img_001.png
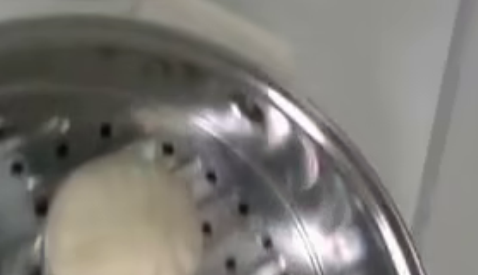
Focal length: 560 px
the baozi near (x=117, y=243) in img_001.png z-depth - 24.4 cm
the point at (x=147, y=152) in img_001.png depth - 29.3 cm
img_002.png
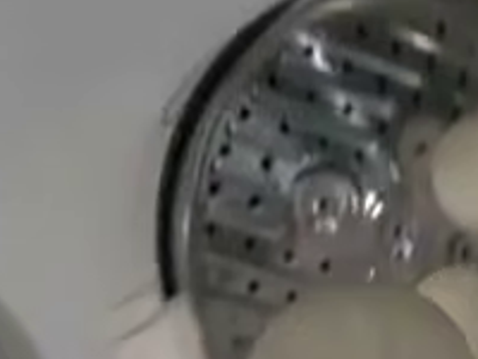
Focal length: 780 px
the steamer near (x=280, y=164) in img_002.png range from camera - 45.1 cm
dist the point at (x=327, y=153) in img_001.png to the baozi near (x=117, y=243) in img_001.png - 10.3 cm
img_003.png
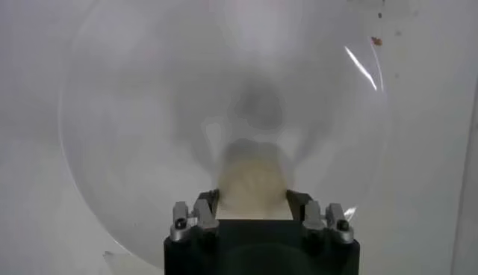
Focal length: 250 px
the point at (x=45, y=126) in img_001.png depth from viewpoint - 27.3 cm
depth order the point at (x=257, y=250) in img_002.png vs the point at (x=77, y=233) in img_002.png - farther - The point at (x=77, y=233) in img_002.png
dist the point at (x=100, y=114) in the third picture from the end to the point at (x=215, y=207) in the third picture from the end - 7.9 cm
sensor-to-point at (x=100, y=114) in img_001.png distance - 28.7 cm
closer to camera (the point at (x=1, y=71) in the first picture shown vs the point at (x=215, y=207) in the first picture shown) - The point at (x=1, y=71) in the first picture shown
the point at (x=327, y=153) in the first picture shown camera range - 26.6 cm
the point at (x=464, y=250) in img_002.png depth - 48.6 cm
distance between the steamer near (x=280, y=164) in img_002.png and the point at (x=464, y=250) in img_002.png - 13.5 cm
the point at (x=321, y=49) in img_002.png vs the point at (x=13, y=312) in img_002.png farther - The point at (x=13, y=312) in img_002.png
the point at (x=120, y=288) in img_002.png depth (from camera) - 57.7 cm
